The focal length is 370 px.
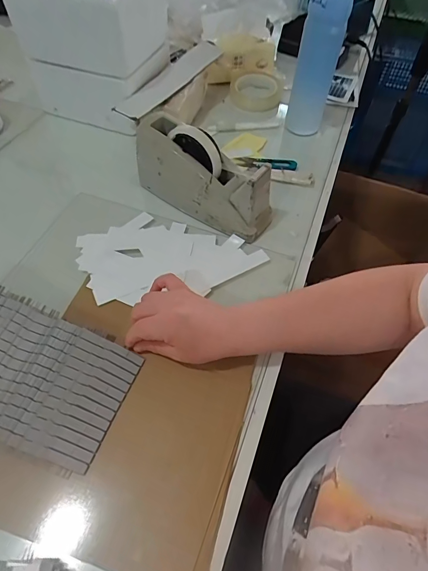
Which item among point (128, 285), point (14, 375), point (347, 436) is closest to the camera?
point (347, 436)

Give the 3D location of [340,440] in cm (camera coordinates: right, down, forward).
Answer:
(10.6, 12.9, 30.9)

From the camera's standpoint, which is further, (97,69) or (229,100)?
(229,100)

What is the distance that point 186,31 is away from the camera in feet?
2.683

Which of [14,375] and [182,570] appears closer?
[182,570]

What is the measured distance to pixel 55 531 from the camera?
13.14 inches

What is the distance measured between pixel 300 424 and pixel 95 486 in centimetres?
36.9

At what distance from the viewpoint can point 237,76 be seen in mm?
763

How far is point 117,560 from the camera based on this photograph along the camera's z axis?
327 mm

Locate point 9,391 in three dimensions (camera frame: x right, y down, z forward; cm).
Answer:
(-20.0, 10.4, 36.5)

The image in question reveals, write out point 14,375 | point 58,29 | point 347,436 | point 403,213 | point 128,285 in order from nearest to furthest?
point 347,436 → point 14,375 → point 128,285 → point 58,29 → point 403,213

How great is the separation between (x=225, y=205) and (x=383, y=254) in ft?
2.557

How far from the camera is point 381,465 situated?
26.0cm

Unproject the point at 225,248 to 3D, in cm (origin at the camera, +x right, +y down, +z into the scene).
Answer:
(1.6, -5.2, 51.5)

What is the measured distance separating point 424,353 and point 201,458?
23.9 centimetres

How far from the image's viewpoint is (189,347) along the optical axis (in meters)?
0.382

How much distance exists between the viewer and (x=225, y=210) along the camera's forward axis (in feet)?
1.675

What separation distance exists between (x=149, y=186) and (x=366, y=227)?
74.3cm

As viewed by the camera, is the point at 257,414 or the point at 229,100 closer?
the point at 257,414

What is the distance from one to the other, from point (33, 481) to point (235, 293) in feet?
0.969

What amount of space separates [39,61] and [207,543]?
2.373 feet

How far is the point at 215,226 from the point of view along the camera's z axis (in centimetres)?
54.1

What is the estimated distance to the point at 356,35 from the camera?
2.727ft
